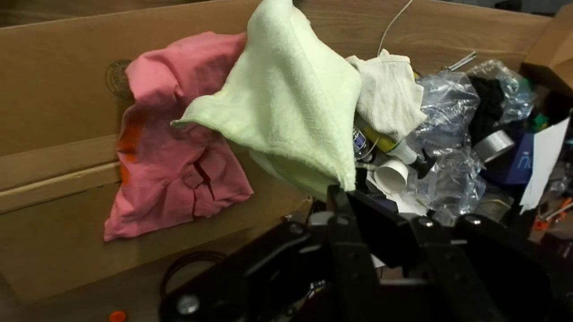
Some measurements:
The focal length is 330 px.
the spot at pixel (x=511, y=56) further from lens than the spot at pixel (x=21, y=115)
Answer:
yes
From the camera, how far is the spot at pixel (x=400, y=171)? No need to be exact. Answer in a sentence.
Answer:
The camera's distance to the spot at pixel (x=400, y=171) comes out to 88 centimetres.
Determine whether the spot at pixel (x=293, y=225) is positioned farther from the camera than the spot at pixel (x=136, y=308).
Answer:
no
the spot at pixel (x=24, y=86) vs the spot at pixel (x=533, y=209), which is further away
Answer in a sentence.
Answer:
Comparing how far the spot at pixel (x=24, y=86) and the spot at pixel (x=533, y=209) are from the camera, the farther is the spot at pixel (x=533, y=209).
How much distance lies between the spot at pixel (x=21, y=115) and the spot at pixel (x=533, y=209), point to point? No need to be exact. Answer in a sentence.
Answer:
The spot at pixel (x=21, y=115) and the spot at pixel (x=533, y=209) are 150 centimetres apart.
